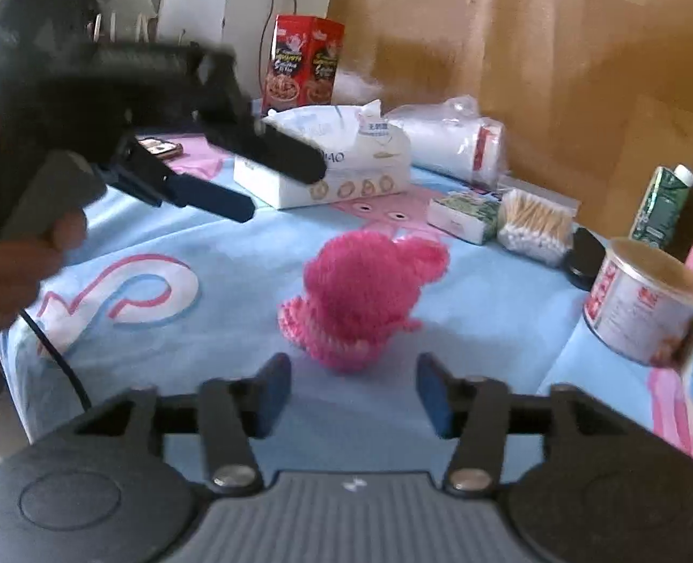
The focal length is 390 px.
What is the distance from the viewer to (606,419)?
66 mm

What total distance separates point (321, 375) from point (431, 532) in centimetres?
13.5

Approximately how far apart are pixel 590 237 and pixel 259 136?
0.976 feet

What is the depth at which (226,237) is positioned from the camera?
27.3 cm

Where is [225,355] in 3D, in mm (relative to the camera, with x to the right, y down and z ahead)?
(-57, 35, 182)

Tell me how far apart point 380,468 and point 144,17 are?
0.922m

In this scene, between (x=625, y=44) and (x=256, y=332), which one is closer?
(x=256, y=332)

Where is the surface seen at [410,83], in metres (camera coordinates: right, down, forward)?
(0.106, -0.331, 0.607)

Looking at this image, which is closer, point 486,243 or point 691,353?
point 691,353

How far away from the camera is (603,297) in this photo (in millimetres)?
220

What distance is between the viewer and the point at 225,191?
0.233 metres

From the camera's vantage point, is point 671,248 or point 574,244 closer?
point 574,244

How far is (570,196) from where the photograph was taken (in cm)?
48.1

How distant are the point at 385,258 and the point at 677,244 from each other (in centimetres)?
44.5

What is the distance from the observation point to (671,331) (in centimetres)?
18.3

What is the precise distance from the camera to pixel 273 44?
551mm

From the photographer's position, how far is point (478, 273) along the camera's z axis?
276mm

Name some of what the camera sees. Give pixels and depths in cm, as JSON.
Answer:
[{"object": "tissue pack", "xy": [341, 153], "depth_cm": 32.7}, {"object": "tin", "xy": [641, 309], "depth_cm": 19.2}, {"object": "pink knitted toy", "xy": [357, 302], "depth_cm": 15.7}, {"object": "blue cartoon-print cloth", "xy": [233, 265], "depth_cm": 24.6}]
